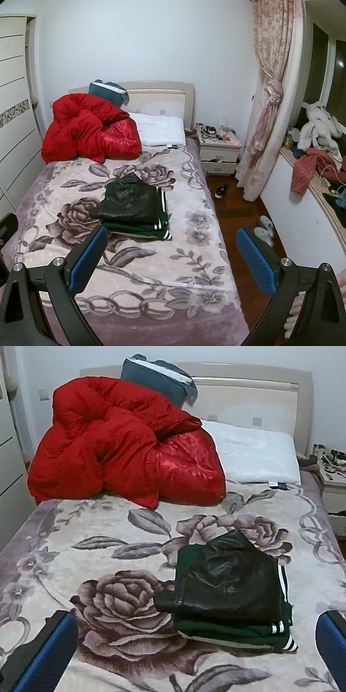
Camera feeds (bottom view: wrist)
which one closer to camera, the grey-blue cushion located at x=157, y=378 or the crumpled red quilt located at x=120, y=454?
The crumpled red quilt sits closer.
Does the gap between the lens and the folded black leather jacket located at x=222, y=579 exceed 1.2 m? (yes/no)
No
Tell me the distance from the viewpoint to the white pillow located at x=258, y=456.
That's 1.530 m.
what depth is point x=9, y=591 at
Estimated at 0.972 m.
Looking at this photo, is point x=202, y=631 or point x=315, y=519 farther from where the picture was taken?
Point x=315, y=519, it's more distant.
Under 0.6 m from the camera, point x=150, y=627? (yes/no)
No
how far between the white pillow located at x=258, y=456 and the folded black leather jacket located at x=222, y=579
0.990 m or so.
